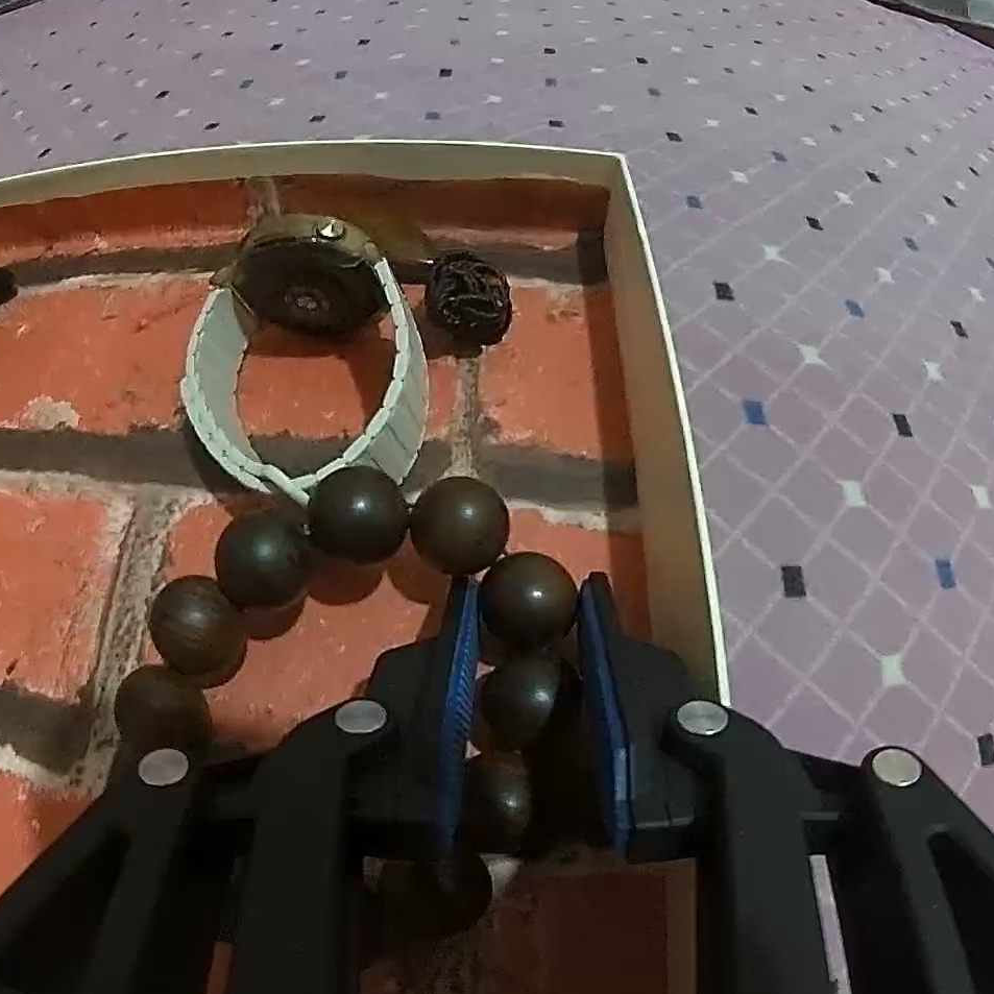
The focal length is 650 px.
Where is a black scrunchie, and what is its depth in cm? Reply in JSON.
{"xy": [470, 308], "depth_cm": 17.3}
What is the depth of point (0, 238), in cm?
19.4
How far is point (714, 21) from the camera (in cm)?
40.8
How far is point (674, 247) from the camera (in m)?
0.216
